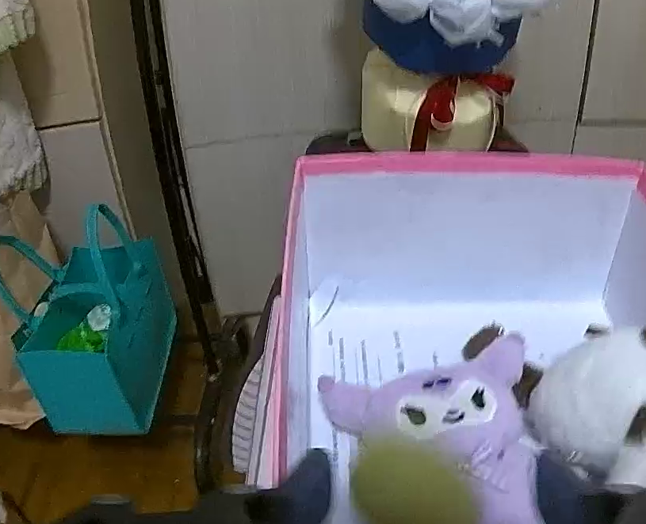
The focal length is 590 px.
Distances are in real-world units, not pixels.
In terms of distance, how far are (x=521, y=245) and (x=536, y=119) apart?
73.4cm

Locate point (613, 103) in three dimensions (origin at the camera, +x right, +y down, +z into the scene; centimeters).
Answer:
(51.8, -30.6, 96.9)

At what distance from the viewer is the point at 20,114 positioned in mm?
972

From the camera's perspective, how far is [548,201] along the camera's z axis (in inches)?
12.71

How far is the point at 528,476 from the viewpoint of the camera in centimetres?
24.3

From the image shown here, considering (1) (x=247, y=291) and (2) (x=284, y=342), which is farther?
(1) (x=247, y=291)

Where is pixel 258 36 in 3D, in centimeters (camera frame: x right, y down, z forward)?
(-10.8, -34.8, 87.0)

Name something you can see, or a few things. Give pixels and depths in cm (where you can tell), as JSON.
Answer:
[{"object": "white plush", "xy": [620, 405], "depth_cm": 22.6}, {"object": "teal bag", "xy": [94, 342]}, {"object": "blurred green ball", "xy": [415, 496]}, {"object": "purple plush", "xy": [486, 411], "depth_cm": 26.1}]

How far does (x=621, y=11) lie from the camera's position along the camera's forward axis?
86.2 centimetres

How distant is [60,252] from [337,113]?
2.069 ft

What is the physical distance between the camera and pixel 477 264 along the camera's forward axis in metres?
0.352

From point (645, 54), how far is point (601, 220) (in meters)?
0.788

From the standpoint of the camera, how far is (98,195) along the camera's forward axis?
112.7 centimetres

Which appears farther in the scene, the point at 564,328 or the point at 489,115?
the point at 489,115

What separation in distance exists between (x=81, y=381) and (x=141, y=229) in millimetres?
452

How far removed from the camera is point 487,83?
732 mm

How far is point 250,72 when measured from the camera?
0.902 m

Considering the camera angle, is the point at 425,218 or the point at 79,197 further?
the point at 79,197
